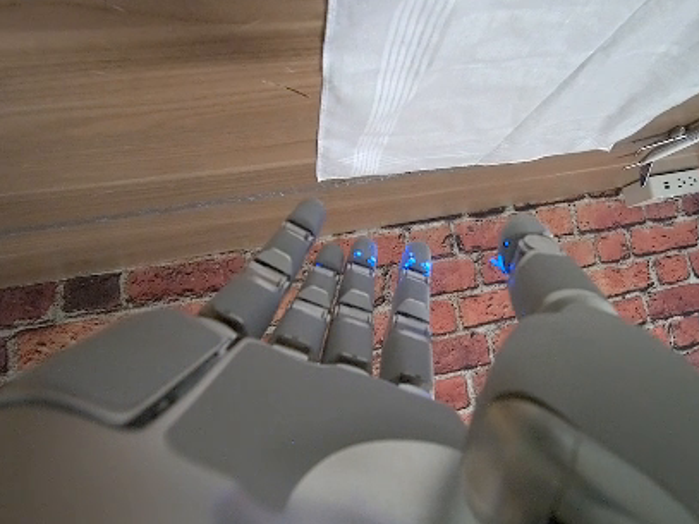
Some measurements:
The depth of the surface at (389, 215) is 26 inches.
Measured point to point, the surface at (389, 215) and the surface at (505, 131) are 11 inches apart.
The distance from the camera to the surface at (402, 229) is 29 inches.
